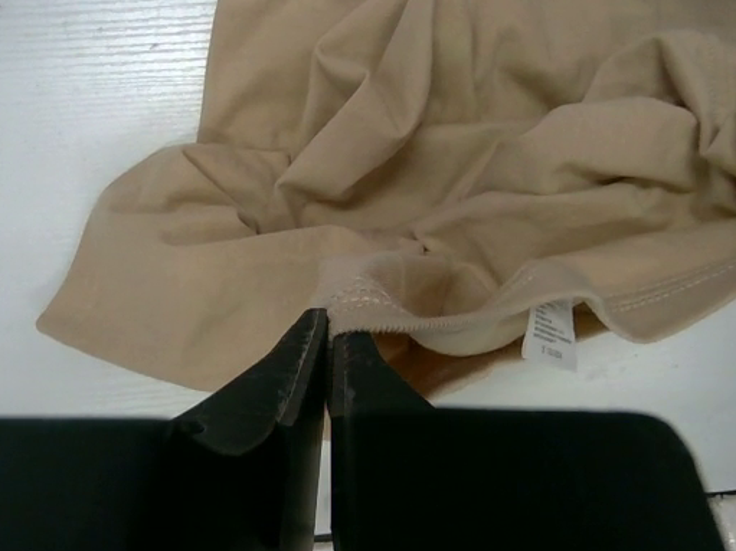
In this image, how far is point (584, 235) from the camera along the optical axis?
0.763ft

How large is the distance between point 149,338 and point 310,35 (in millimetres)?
162

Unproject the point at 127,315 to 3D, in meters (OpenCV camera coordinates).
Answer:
(-0.113, 0.019, 0.262)

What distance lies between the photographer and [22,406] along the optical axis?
0.937 feet

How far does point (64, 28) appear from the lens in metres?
0.269

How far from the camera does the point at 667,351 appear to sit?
0.328 m

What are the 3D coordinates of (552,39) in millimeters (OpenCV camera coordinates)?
(90, -116, 275)

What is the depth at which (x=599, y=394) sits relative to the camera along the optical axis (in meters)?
0.325

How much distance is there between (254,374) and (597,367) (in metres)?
0.272

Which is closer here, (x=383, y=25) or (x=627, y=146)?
(x=627, y=146)

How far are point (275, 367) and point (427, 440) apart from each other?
0.234ft

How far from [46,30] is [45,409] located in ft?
0.631

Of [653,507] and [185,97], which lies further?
[185,97]

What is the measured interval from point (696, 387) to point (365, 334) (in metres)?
0.288

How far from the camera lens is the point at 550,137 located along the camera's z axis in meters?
0.225

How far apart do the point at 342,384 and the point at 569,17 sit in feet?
0.844

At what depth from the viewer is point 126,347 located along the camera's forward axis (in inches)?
10.41

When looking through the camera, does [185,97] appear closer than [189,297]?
No

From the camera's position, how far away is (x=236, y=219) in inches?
10.26

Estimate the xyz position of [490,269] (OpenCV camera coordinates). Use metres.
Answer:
(0.053, -0.003, 0.246)

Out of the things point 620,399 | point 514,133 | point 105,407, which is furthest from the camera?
point 620,399

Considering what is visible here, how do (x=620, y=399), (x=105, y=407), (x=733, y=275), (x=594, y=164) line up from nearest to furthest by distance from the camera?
(x=733, y=275) < (x=594, y=164) < (x=105, y=407) < (x=620, y=399)

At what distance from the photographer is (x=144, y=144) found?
0.919 ft
